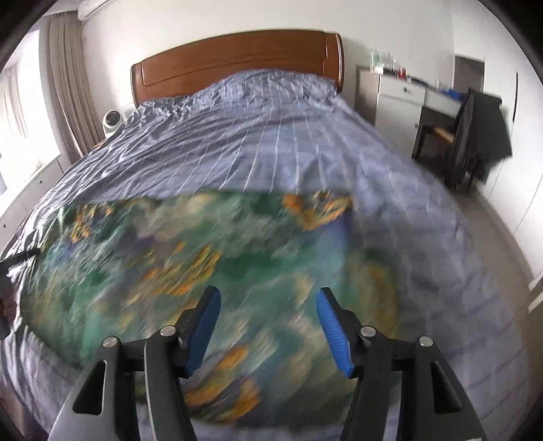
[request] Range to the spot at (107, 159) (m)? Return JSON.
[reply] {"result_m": 0.649}
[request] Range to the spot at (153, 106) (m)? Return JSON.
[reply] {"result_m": 1.174}
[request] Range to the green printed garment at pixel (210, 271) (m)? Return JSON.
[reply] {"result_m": 0.186}
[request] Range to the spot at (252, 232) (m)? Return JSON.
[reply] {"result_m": 0.220}
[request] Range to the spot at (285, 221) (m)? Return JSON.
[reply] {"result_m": 0.227}
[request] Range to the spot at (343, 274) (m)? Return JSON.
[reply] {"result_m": 0.171}
